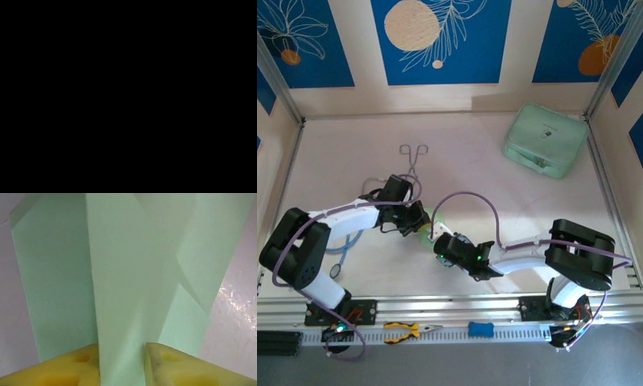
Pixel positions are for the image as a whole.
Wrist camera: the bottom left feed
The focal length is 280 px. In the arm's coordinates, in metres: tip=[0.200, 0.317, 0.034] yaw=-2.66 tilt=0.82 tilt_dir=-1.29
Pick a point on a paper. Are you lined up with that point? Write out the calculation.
Paper: at (128, 257)
Going straight down, the gripper lands at: (124, 357)
Offset right in the picture ≈ 0.001 m
Offset up in the picture ≈ 0.037 m
Picture right, in the arm's axes = (cos(yaw), sin(yaw)) = (cos(-2.66), sin(-2.66)) = (-0.886, -0.463)
Picture up, in the arm's axes = (-sin(yaw), cos(yaw)) = (0.463, -0.886)
Move = offset right * picture right + offset up * picture up = 0.001 * (-0.886, -0.463) + 0.037 * (0.463, -0.886) = (0.016, -0.033) m
Target = tip + move = (0.200, 0.317) + (0.016, -0.033) = (0.216, 0.284) m
Distance to move = sqrt(0.016^2 + (-0.033)^2) = 0.037 m
Lined up (within 0.02 m)? 0.037 >= 0.02, so no
